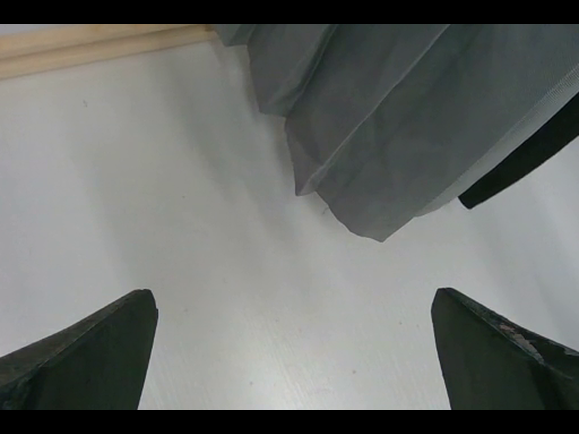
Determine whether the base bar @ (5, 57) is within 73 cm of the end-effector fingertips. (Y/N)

Y

